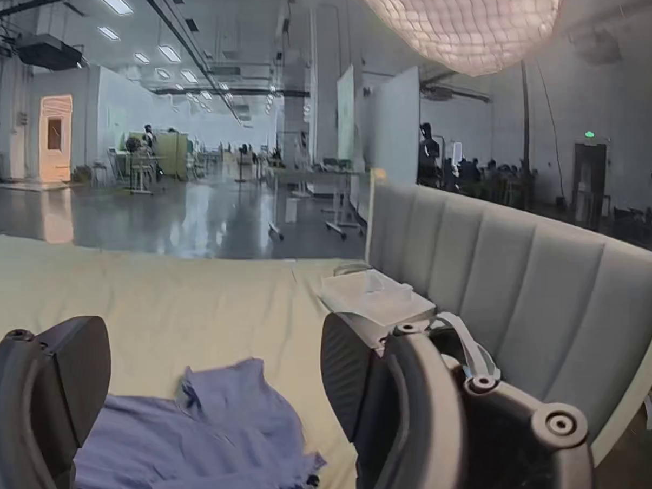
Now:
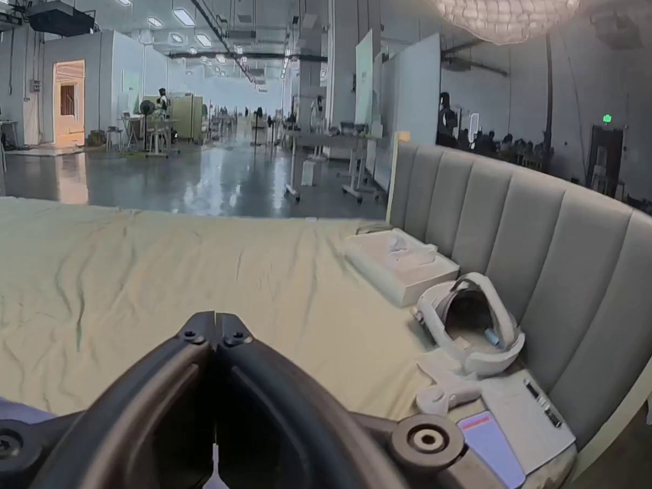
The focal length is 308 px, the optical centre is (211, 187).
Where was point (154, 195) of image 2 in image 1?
[139, 233]
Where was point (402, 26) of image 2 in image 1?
[382, 59]
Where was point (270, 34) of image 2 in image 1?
[255, 71]
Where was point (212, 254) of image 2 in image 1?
[189, 297]
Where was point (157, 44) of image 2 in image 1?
[144, 80]
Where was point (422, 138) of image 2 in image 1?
[400, 175]
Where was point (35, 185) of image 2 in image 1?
[20, 220]
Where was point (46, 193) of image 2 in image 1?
[30, 229]
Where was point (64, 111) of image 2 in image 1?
[51, 145]
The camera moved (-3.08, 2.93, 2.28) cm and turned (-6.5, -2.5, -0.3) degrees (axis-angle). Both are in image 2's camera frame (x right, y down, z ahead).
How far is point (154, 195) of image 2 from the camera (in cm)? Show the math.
Match in image 1: (139, 233)
Lens distortion: small
Without the rotation = (139, 233) rotated by (6.5, 2.5, 0.3) degrees = (154, 197)
Shift in y = 197 - 195 = 2 px, too small to triangulate
Estimated depth: about 339.0 cm
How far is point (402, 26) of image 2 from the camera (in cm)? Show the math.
Match in image 1: (382, 59)
Lens distortion: too large to triangulate
Estimated depth: about 502.9 cm
